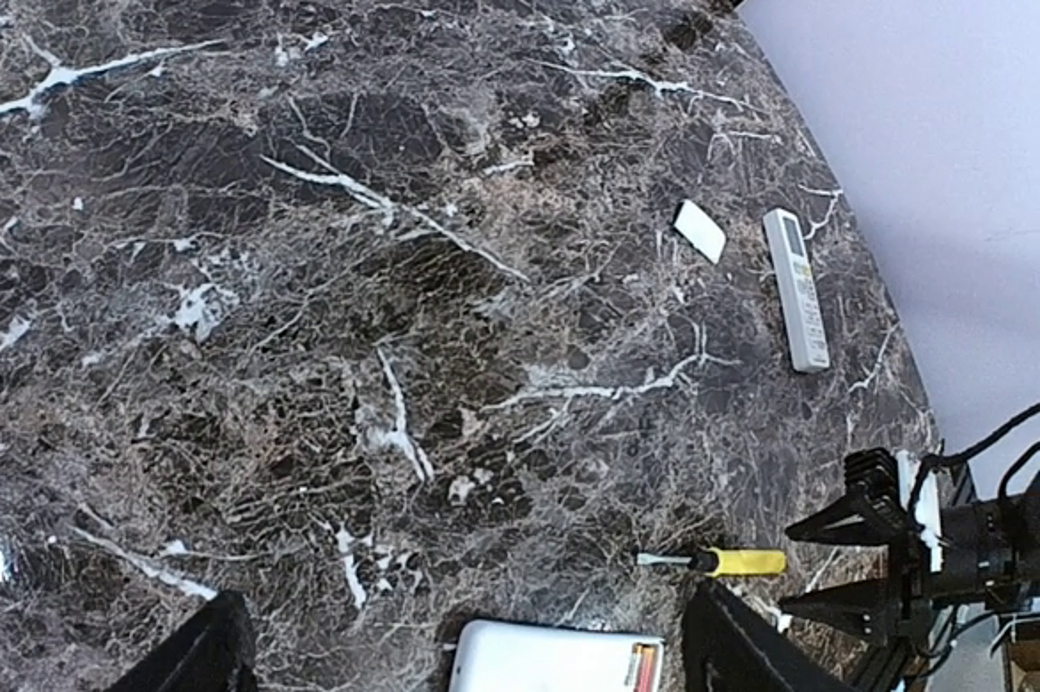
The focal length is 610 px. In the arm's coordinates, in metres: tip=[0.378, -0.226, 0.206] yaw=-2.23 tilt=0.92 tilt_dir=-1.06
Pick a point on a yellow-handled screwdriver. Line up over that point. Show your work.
Yellow-handled screwdriver: pixel (714, 563)
Going straight down, the gripper lands at: (278, 570)
Gap right in the image ≈ 0.263 m
Gap up in the image ≈ -0.008 m
Image right, in the arm's axes = (cos(yaw), sin(yaw)) = (cos(-2.23), sin(-2.23)) = (-0.612, -0.790)
Image up, in the arm's axes = (-sin(yaw), cos(yaw)) = (0.790, -0.612)
Move = gap right · image right + gap up · image up = 0.263 · (-0.612, -0.790) + (-0.008) · (0.790, -0.612) = (-0.167, -0.203) m
Target = tip + move = (0.378, -0.226) + (-0.167, -0.203) = (0.211, -0.429) m
Length of the move = √((-0.167)² + (-0.203)²) = 0.263 m
Lined up to begin with (within 0.02 m)? 0.263 ≥ 0.02, so no
